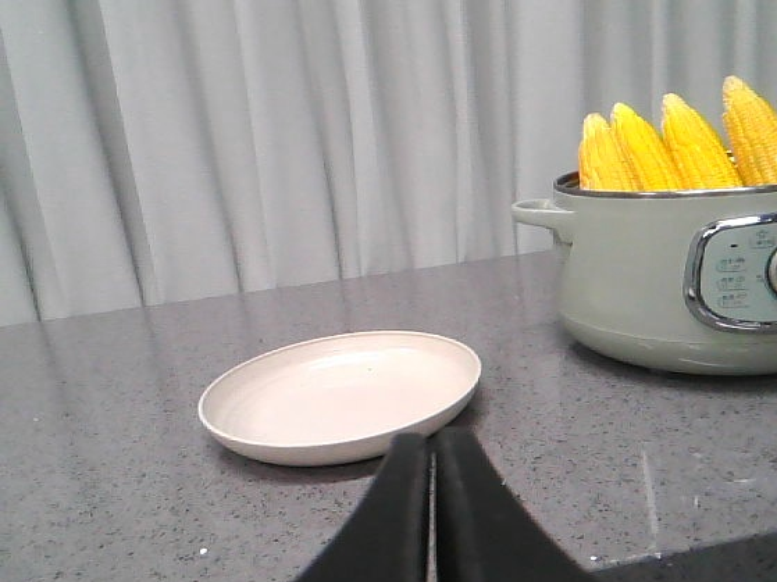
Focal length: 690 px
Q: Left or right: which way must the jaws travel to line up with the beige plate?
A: Left
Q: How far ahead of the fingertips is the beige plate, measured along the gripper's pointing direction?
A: Approximately 360 millimetres
